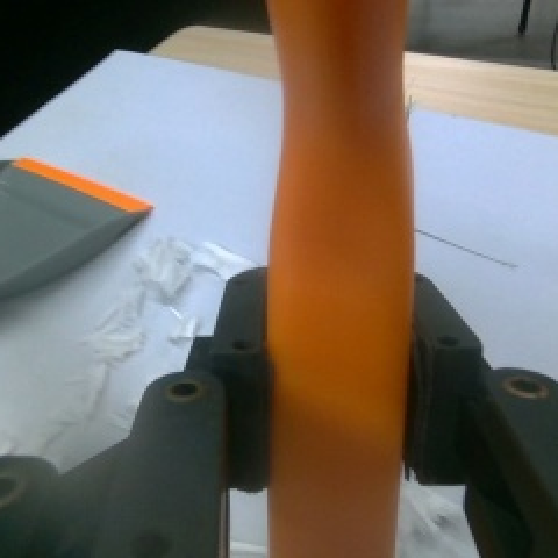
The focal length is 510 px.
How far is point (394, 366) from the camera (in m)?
0.080
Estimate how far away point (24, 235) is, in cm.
38.0
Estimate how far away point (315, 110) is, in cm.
7.7
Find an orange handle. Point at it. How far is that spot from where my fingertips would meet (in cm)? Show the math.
Where the fingertips would meet: pixel (318, 307), depth ≈ 11.2 cm
Orange handle: pixel (342, 217), depth ≈ 7.7 cm
Ahead = object depth - fingertip depth = 7.7 - 11.2 = -3.5 cm
Right of the fingertips ≈ 0.1 cm
Down from the fingertips ≈ -1.6 cm
Straight-line distance = √(ahead² + right² + down²) = √((-3.5)² + 0.1² + (-1.6)²) = 3.8 cm
